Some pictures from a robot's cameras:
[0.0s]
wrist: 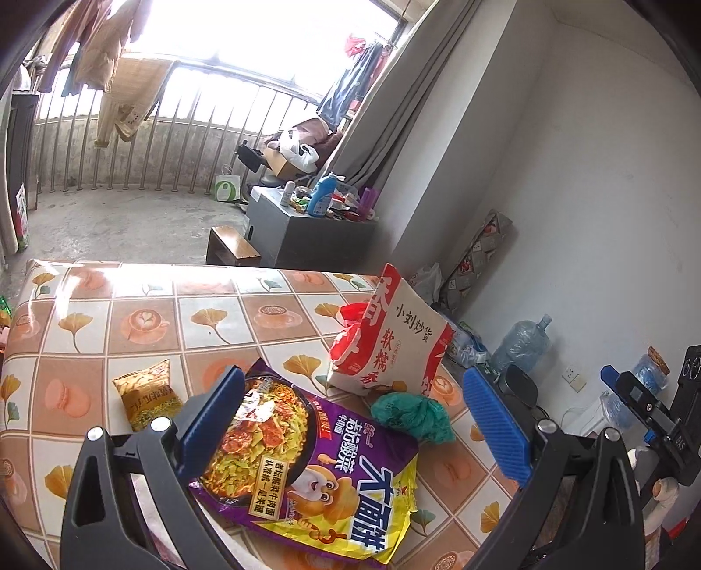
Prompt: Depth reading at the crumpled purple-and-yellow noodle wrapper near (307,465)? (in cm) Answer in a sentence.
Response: The crumpled purple-and-yellow noodle wrapper near (307,465) sits 20.2 cm from the camera.

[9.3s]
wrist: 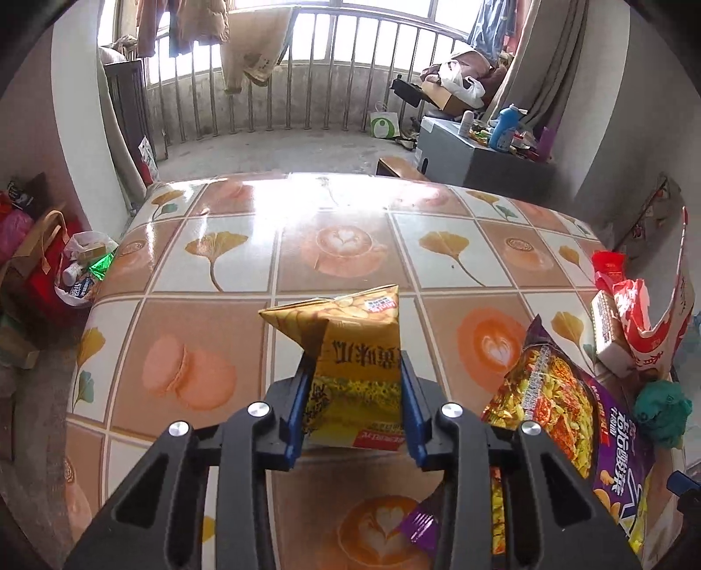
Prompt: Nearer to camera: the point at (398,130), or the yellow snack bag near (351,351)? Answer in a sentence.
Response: The nearer to the camera, of the point at (398,130) and the yellow snack bag near (351,351), is the yellow snack bag near (351,351).

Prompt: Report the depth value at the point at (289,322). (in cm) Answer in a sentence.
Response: The estimated depth of the point at (289,322) from the camera is 9.7 cm.

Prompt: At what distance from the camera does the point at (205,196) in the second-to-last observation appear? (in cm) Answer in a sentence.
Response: The point at (205,196) in the second-to-last observation sits 187.0 cm from the camera.

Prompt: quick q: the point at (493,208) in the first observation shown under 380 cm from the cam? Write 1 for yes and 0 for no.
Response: 1

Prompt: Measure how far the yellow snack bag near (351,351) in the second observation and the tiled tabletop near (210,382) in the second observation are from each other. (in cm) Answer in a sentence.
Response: The estimated distance from the tiled tabletop near (210,382) in the second observation to the yellow snack bag near (351,351) in the second observation is 9.1 cm.

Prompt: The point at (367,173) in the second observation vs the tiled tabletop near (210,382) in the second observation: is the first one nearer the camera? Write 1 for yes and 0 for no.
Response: 0

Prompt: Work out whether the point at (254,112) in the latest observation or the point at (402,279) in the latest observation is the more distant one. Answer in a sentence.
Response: Measured from the camera, the farther of the point at (254,112) in the latest observation and the point at (402,279) in the latest observation is the point at (254,112) in the latest observation.

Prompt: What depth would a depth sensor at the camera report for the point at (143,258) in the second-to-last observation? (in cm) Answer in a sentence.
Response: Relative to the camera, the point at (143,258) in the second-to-last observation sits at a depth of 101.3 cm.

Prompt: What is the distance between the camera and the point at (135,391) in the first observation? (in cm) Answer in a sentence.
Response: Seen from the camera, the point at (135,391) in the first observation lies at a depth of 17.2 cm.

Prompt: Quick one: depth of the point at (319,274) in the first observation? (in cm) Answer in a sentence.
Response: The distance between the camera and the point at (319,274) in the first observation comes out to 54.0 cm.

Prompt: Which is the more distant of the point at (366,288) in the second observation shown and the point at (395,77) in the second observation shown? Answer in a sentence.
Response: Ranking the point at (366,288) in the second observation shown and the point at (395,77) in the second observation shown by depth, the farther comes out as the point at (395,77) in the second observation shown.

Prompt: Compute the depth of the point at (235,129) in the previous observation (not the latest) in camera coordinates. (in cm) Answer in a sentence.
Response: Relative to the camera, the point at (235,129) in the previous observation (not the latest) sits at a depth of 171.0 cm.

